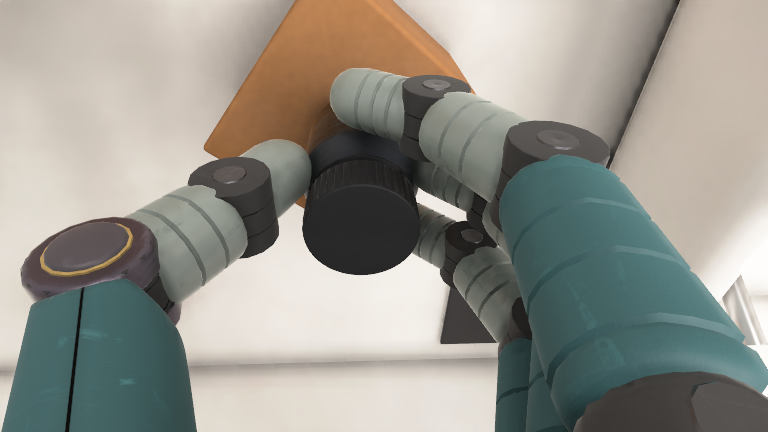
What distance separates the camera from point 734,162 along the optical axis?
0.241 metres

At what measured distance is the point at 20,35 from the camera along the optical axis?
0.935ft

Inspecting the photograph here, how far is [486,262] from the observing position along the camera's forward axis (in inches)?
7.16

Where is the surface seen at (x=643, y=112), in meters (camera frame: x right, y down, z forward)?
(0.203, -0.081, 0.318)

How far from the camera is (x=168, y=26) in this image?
0.286 metres

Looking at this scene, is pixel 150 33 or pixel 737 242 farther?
pixel 150 33

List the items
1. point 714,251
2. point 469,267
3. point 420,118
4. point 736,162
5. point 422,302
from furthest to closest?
point 422,302 → point 714,251 → point 736,162 → point 469,267 → point 420,118

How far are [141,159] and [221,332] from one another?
0.239m

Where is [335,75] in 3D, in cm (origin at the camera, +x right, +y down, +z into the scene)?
(-2.7, -7.8, 22.4)

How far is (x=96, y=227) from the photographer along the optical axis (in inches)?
4.87

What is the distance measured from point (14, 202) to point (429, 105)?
416 millimetres

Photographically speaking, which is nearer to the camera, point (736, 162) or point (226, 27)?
point (736, 162)

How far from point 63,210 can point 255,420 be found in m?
0.303

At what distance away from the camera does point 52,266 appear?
0.368 feet

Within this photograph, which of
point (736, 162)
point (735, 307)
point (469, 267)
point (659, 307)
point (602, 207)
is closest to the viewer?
point (659, 307)

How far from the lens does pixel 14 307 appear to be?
448 millimetres

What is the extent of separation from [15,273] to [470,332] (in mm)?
504

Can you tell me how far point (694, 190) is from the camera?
270mm

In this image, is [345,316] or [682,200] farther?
[345,316]

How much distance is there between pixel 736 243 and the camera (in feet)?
0.827

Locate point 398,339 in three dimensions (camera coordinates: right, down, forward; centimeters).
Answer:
(1.9, 15.8, 51.9)

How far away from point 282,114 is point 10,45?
0.222 metres

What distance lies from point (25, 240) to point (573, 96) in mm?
521
